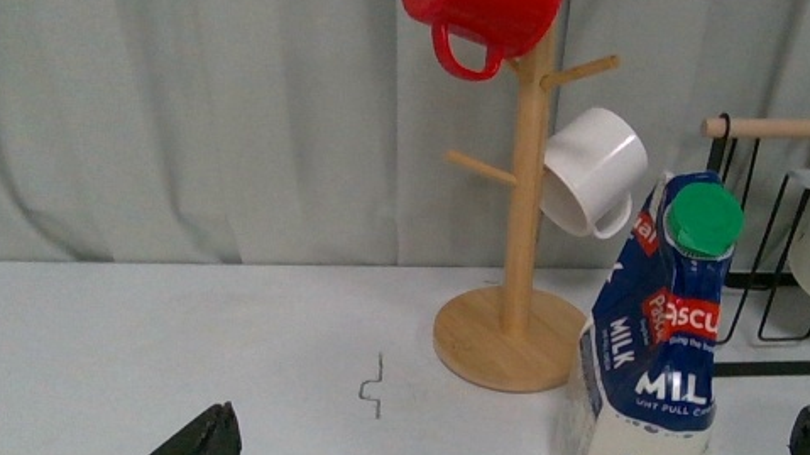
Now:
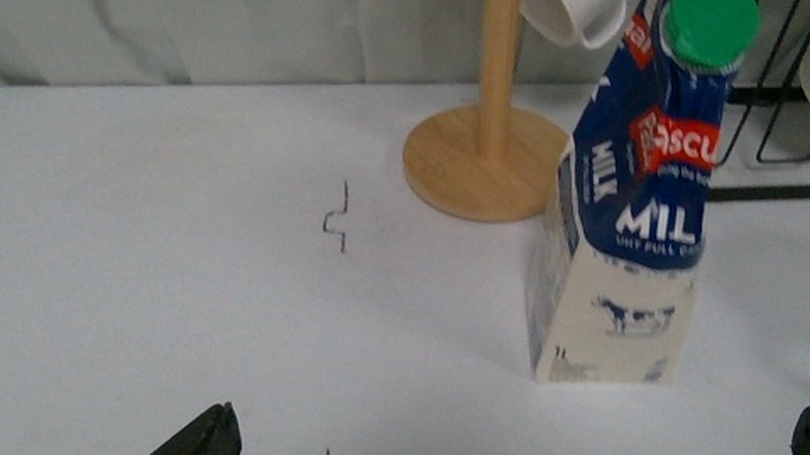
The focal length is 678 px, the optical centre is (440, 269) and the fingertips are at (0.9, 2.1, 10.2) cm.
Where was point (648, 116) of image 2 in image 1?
[658, 295]
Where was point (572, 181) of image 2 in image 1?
[593, 352]
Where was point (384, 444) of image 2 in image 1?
out of view
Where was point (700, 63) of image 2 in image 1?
[699, 252]
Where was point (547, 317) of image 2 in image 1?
out of view
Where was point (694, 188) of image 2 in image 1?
[702, 356]
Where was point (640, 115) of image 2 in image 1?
[650, 295]
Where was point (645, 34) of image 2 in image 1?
[650, 228]
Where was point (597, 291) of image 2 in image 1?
[621, 451]
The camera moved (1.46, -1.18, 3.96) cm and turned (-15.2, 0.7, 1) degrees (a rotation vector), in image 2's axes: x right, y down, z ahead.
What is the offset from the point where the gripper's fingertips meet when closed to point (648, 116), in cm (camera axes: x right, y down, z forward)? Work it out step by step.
Same point in image 1: (658, 295)
Lens distortion: small
Without the rotation = (658, 295) rotated by (15.2, -0.7, -1) degrees = (653, 109)
Disparity in y = 109 − 116 = -7 px, too small to triangulate
Depth by eye ≈ 26.0 cm
Right of the camera = (x − centre x) × depth ÷ focal length = (648 − 440) × 26.0 ÷ 678 = 8.0 cm
Down from the camera = (y − centre y) × depth ÷ focal length = (116 − 269) × 26.0 ÷ 678 = -5.9 cm
From the fingertips = (right, down, depth) − fingertips = (8.0, -5.9, 26.0) − (0.9, 2.1, 10.2) = (7.1, -8.0, 15.8) cm
Between the fingers? no
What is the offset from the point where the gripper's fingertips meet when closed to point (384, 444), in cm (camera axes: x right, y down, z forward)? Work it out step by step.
Same point in image 1: out of view, so can't triangulate
Depth by eye ≈ 33.5 cm
Right of the camera = (x − centre x) × depth ÷ focal length = (384 − 440) × 33.5 ÷ 678 = -2.8 cm
Down from the camera = (y − centre y) × depth ÷ focal length = (444 − 269) × 33.5 ÷ 678 = 8.6 cm
From the fingertips = (right, down, depth) − fingertips = (-2.8, 8.6, 33.5) − (0.9, 2.1, 10.2) = (-3.7, 6.5, 23.3) cm
Between the fingers? no
